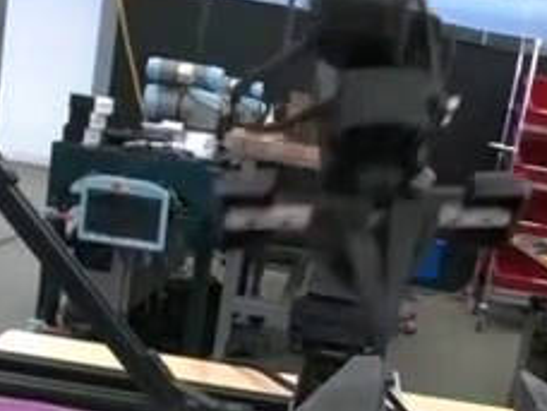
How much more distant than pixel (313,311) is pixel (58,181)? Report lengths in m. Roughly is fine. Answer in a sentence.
Relative to pixel (313,311), pixel (58,181) is further back by 2.0 metres.

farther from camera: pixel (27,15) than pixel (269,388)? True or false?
true

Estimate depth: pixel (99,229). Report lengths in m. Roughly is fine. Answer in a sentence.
Measured from the camera, pixel (99,229) is 2.6 metres away.

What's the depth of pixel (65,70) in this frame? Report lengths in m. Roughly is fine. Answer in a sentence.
The scene depth at pixel (65,70) is 5.2 metres.

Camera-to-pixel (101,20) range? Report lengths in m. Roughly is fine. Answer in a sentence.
Measured from the camera, pixel (101,20) is 5.2 metres away.

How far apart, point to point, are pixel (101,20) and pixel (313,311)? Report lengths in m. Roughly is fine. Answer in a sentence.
Pixel (101,20) and pixel (313,311) sit about 4.8 metres from each other.

